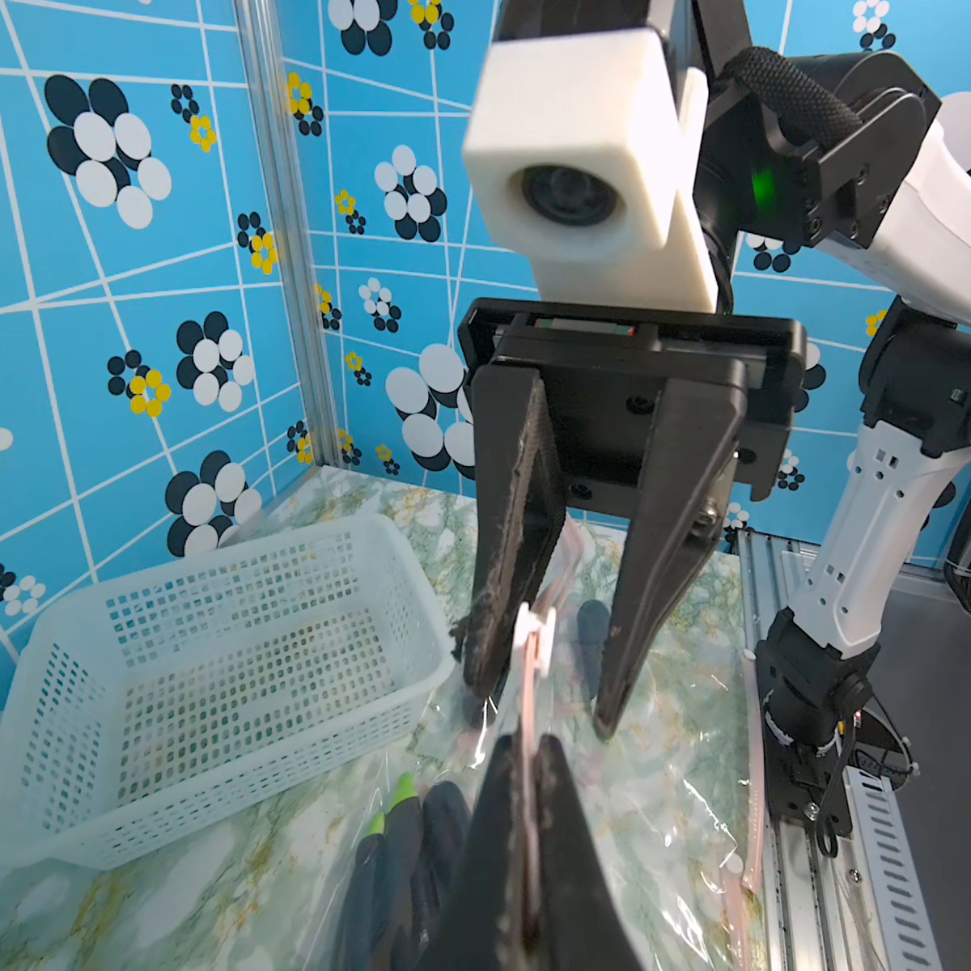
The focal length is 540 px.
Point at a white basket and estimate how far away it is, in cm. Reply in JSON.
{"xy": [214, 676], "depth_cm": 60.5}
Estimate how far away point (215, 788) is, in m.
0.442
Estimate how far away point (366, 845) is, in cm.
45.0
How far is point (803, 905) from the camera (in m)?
0.452
